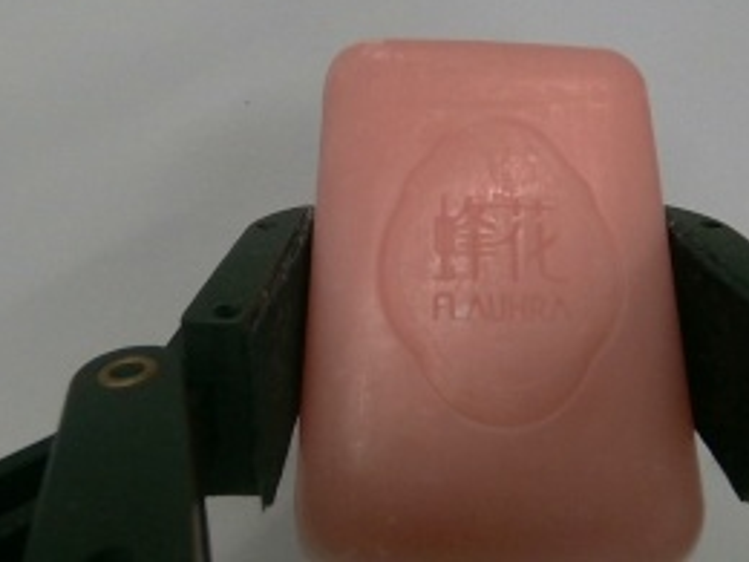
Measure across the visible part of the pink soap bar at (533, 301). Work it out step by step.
Actual span ≈ 4.9 cm
Edges: (312, 301), (672, 301)
Span in the image = 672 − 312 = 360 px
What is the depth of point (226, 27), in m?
0.172
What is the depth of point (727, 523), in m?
0.134
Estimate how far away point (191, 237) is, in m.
0.148
